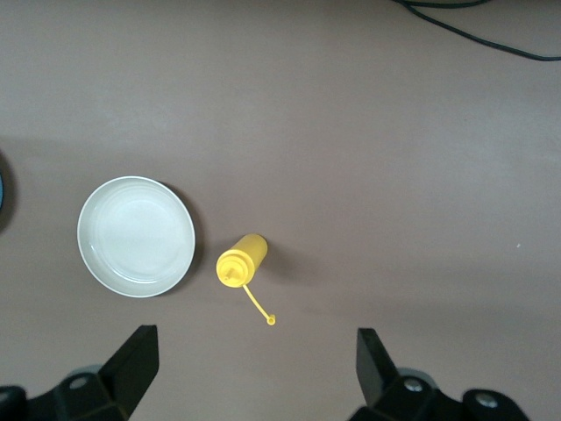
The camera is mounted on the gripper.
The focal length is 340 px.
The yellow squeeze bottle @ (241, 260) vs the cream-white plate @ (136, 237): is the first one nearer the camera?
yes
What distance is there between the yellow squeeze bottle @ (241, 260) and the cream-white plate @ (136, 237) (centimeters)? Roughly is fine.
That's roughly 25 centimeters.
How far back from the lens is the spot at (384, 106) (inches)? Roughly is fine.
About 20 inches from the camera.
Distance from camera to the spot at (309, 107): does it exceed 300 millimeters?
yes
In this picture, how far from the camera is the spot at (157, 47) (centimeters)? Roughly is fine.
I'd say 53 centimeters.
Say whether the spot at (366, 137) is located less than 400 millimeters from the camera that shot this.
no
